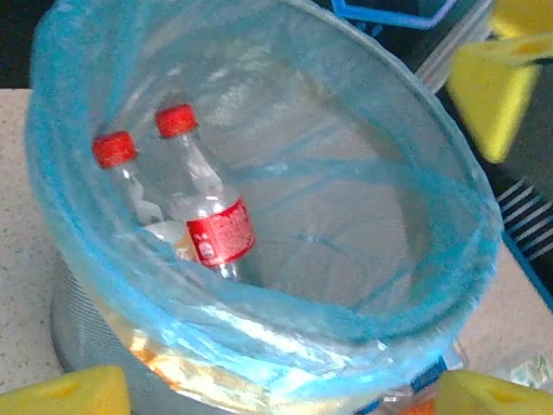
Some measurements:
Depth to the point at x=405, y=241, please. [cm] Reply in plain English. Relative to the camera, the point at x=405, y=241 sits at a depth of 35.4 centimetres.
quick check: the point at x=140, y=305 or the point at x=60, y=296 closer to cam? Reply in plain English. Between the point at x=140, y=305 and the point at x=60, y=296, the one closer to the camera is the point at x=140, y=305.
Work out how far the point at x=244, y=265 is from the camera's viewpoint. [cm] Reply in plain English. The point at x=244, y=265 lies at roughly 42.0 centimetres from the camera.
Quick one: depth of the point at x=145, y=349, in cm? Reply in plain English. Looking through the camera, the point at x=145, y=349 is about 21.1 centimetres away.
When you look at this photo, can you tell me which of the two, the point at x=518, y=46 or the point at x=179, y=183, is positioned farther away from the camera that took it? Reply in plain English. Looking at the point at x=518, y=46 and the point at x=179, y=183, the one further back is the point at x=179, y=183.
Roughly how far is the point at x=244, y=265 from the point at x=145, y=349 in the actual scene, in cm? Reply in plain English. From the point at x=244, y=265 to the point at x=145, y=349 it is 21.1 centimetres.
